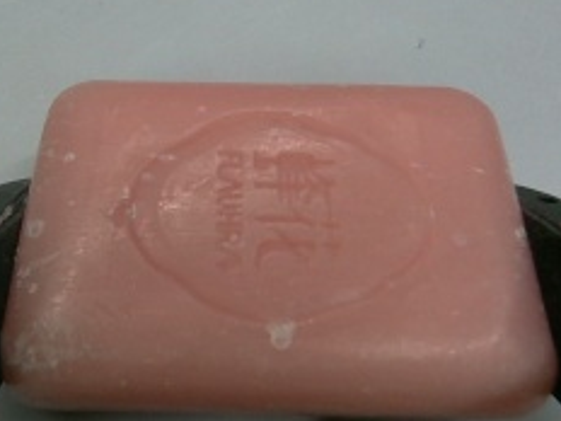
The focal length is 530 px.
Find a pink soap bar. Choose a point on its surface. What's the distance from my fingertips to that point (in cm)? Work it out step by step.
Where the fingertips would meet: at (250, 214), depth ≈ 11.4 cm
Pink soap bar: at (274, 264), depth ≈ 7.0 cm
Ahead = object depth - fingertip depth = 7.0 - 11.4 = -4.4 cm
Right of the fingertips ≈ 0.0 cm
Down from the fingertips ≈ 0.4 cm
Straight-line distance = √(ahead² + right² + down²) = √((-4.4)² + 0.0² + 0.4²) = 4.4 cm
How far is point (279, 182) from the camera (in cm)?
7.6
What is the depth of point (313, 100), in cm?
8.2
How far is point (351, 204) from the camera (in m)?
0.074
